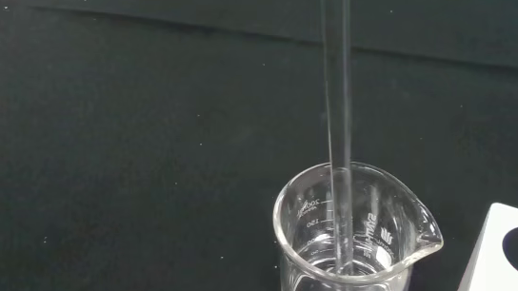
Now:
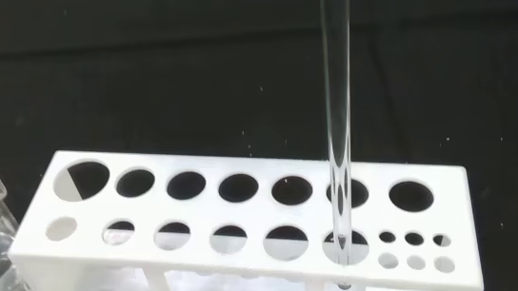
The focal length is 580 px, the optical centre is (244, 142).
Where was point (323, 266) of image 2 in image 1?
out of view
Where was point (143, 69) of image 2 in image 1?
[493, 102]
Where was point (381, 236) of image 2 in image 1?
out of view
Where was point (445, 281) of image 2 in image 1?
out of view
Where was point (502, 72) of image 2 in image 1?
out of view
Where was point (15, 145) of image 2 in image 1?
[349, 157]
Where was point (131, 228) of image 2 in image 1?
out of view
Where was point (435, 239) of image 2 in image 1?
out of view
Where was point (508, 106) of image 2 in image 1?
out of view
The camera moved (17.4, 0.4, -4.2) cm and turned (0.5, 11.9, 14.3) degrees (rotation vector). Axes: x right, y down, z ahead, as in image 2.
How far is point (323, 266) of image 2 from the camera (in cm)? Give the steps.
Match in image 1: out of view, so can't triangulate
Depth ≈ 27.2 cm
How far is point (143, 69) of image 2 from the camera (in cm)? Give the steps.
Match in image 1: (493, 102)
Lens distortion: small
Corrected for the turn = (493, 102) rotated by (-0.5, -11.9, -14.3) degrees = (346, 67)
Disparity in x = 346 − 143 = 203 px
Pixels from centre = 346 − 244 = 102 px
Depth = (focal length × move right − pixels from centre × move ahead) / disparity = (580 × 17.4 − 102 × (-4.2)) / 203 = (10092 − (-428.4)) / 203 = 10520.4 / 203 = 51.8 cm
